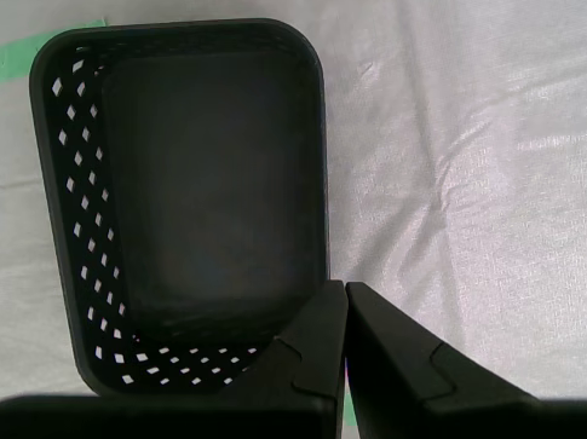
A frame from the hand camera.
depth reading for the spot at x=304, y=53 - 21.1 centimetres
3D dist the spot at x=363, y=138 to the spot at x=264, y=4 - 9.2 centimetres
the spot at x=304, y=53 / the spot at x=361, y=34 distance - 6.0 centimetres
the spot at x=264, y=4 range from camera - 25.4 centimetres
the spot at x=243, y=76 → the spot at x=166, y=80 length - 4.5 centimetres
